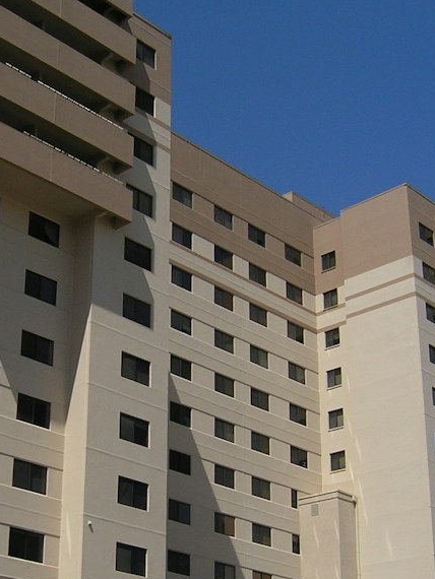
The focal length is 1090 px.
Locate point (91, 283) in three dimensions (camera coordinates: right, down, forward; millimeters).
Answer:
(-4786, -221, 41881)

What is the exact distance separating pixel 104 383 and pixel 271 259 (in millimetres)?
20037

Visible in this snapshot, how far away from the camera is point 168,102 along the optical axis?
49244mm

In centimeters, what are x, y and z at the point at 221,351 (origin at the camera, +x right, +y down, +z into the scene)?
(17, 302, 5308)

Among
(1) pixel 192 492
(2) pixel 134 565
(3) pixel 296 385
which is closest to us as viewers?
(2) pixel 134 565

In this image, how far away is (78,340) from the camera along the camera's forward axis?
4120cm

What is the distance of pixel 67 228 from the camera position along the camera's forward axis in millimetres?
43619

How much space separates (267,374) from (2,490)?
20.9 meters

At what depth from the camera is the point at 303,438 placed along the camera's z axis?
5573 centimetres

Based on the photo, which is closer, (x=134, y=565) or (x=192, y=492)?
(x=134, y=565)

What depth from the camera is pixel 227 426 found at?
51.6m

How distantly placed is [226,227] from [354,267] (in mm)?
7902

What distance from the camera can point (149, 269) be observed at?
4465cm

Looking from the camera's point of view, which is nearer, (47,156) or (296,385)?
(47,156)

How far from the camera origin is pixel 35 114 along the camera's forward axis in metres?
41.6

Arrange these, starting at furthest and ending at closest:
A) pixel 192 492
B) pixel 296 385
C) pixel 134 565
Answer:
pixel 296 385 > pixel 192 492 > pixel 134 565

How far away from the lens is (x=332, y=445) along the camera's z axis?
56587mm

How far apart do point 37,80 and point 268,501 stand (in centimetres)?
2232

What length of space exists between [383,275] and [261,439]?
37.6 feet

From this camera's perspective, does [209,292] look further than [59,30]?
Yes

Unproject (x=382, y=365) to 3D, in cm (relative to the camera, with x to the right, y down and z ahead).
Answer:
(832, 388, 5645)

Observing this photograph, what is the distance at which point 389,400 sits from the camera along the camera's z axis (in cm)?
5544

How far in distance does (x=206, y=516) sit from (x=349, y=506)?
8.63 meters
